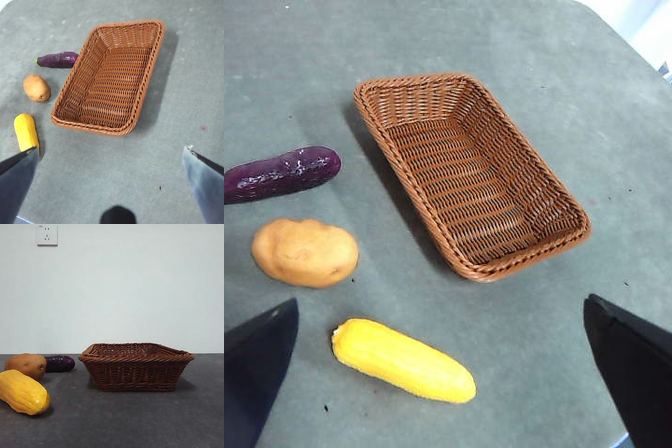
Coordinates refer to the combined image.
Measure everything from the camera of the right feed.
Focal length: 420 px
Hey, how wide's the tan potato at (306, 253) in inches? 2.4 inches
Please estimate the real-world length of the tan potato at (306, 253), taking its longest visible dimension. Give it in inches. 3.7 inches
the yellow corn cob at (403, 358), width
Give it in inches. 1.7 inches
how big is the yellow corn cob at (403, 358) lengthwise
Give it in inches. 5.4 inches
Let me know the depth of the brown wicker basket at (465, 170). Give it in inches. 22.5 inches
